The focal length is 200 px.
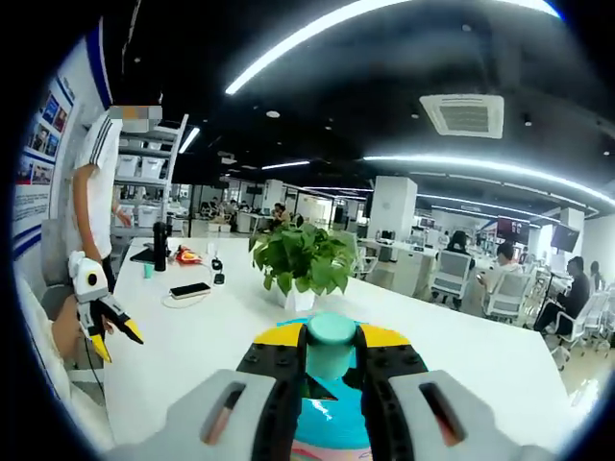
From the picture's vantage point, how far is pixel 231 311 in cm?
57.4

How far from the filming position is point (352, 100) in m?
2.295

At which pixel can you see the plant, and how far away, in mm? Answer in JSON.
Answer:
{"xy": [301, 264], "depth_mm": 609}

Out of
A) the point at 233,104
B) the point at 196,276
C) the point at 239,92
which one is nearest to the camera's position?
the point at 196,276

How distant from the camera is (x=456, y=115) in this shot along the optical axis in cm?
164.2

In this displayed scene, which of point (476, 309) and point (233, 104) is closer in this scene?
point (476, 309)

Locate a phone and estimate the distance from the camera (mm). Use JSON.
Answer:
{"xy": [190, 288], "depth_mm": 622}

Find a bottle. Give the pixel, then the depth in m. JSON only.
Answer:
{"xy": [160, 259], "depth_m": 0.704}

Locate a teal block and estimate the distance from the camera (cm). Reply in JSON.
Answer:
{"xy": [332, 348], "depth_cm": 10.3}

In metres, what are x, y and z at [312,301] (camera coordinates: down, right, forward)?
(0.248, -0.042, 0.723)

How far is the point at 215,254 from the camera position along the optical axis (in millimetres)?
1125

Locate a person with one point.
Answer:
(96, 202)

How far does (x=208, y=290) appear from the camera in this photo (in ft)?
2.152

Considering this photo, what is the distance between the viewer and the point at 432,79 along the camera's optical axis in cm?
141.8

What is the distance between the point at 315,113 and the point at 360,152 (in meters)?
1.665

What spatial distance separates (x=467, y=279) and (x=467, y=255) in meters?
0.321

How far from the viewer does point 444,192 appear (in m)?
5.393

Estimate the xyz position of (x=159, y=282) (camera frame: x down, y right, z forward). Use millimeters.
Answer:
(196, -668, 596)

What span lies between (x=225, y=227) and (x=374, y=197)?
4.693 meters

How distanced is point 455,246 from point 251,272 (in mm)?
2512

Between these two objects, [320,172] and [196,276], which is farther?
[320,172]

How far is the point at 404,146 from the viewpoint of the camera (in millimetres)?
3377

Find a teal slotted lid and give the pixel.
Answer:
[336,430]
